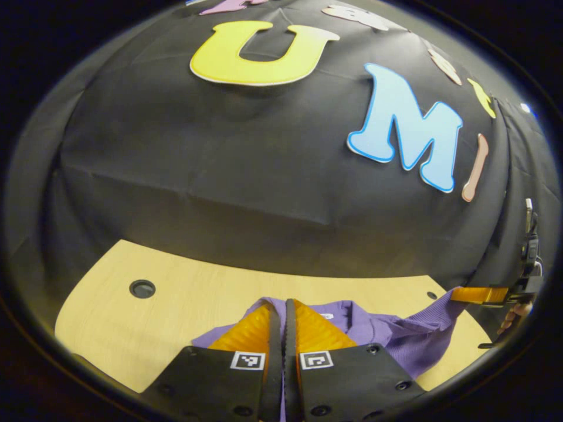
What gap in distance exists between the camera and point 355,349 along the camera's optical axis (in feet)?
0.198

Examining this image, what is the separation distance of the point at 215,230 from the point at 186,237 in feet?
0.263

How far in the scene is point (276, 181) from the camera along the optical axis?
38.8cm

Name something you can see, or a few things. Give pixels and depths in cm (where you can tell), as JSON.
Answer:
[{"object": "purple garment", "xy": [399, 339]}, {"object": "light wooden table", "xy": [170, 316], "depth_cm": 24.0}]

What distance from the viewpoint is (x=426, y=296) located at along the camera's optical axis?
1.504 ft

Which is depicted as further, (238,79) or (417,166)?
(417,166)

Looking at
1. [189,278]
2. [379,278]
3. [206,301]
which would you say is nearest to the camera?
[206,301]

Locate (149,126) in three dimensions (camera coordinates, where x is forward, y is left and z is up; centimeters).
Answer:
(32.1, 31.5, 23.0)

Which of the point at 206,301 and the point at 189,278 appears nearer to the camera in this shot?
the point at 206,301

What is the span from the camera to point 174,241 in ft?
1.338

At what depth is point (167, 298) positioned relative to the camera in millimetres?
277

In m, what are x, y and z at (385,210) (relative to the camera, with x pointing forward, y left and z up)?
(0.434, -0.269, 0.004)

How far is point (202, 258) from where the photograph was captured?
0.435 meters

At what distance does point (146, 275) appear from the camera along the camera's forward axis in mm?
308

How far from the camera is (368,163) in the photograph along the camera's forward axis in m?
0.384

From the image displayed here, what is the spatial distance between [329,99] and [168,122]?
37.0cm

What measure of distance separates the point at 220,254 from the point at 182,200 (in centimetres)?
17.7

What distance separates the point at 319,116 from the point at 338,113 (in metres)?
0.044
